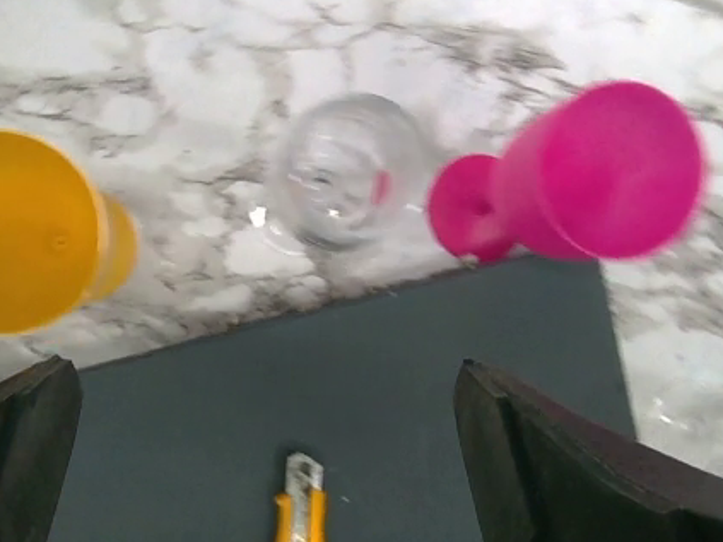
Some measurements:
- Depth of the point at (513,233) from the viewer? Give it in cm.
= 35.5
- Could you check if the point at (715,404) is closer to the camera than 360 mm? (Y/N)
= N
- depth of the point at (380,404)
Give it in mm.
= 416
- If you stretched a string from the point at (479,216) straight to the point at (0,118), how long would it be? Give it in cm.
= 31.9
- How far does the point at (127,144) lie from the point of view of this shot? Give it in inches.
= 16.7
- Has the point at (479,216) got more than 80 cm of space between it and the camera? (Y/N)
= N
